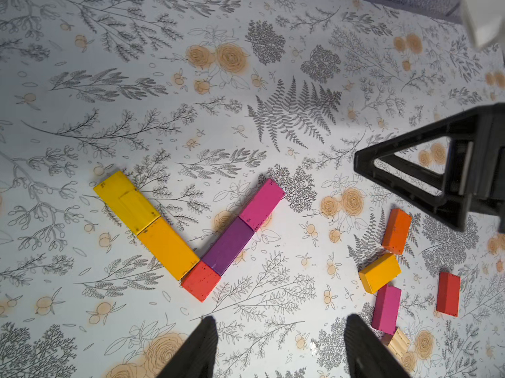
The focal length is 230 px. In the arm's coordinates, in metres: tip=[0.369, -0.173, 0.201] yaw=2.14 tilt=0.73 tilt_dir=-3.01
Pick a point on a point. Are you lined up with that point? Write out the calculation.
Point: at (201, 281)
Going straight down, the gripper lands at: (225, 274)
Offset right in the picture ≈ -0.025 m
Offset up in the picture ≈ -0.005 m
Picture right, in the arm's axes = (cos(yaw), sin(yaw)) = (cos(2.14), sin(2.14)) = (-0.539, 0.842)
Picture up, in the arm's axes = (-sin(yaw), cos(yaw)) = (-0.842, -0.539)
Move = offset right · picture right + offset up · picture up = -0.025 · (-0.539, 0.842) + (-0.005) · (-0.842, -0.539) = (0.018, -0.018) m
New position = tip + move = (0.369, -0.173) + (0.018, -0.018) = (0.387, -0.191) m
Length of the move = √(0.018² + (-0.018)²) = 0.025 m
Lined up (within 0.02 m)? 0.025 ≥ 0.02, so no
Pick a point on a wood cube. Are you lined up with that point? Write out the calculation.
Wood cube: at (398, 343)
Going straight down, the gripper lands at: (225, 274)
Offset right in the picture ≈ 0.243 m
Offset up in the picture ≈ -0.100 m
Picture right, in the arm's axes = (cos(yaw), sin(yaw)) = (cos(2.14), sin(2.14)) = (-0.539, 0.842)
Picture up, in the arm's axes = (-sin(yaw), cos(yaw)) = (-0.842, -0.539)
Move = offset right · picture right + offset up · picture up = 0.243 · (-0.539, 0.842) + (-0.100) · (-0.842, -0.539) = (-0.047, 0.259) m
New position = tip + move = (0.369, -0.173) + (-0.047, 0.259) = (0.322, 0.086) m
Length of the move = √((-0.047)² + 0.259²) = 0.263 m
Lined up (within 0.02 m)? 0.263 ≥ 0.02, so no
